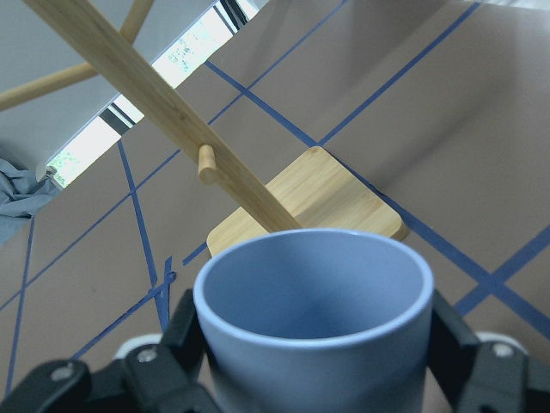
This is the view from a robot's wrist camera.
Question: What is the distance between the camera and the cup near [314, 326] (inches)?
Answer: Maybe 7in.

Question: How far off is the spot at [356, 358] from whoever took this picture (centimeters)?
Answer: It's 10cm away.

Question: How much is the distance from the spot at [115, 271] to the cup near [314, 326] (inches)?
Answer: Close to 17in.

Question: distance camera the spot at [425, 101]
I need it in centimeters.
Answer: Looks like 39cm.

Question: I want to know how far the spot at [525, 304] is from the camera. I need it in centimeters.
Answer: Close to 24cm.

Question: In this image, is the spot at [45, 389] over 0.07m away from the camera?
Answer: Yes.

